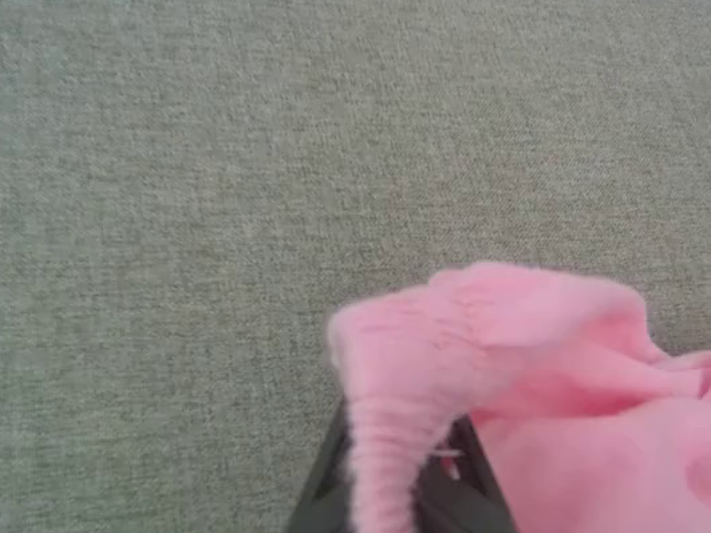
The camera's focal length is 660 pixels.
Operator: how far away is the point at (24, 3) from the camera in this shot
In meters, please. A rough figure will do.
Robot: Roughly 0.18 m from the viewpoint.
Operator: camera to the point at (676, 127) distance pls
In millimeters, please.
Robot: It's about 225 mm away.
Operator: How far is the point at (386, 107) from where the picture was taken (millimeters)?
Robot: Its depth is about 194 mm.
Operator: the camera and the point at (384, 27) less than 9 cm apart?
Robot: Nope.
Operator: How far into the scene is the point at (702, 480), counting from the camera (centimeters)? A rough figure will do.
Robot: About 15 cm from the camera.
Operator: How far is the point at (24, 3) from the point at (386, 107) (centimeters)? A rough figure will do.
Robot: The distance is about 10 cm.
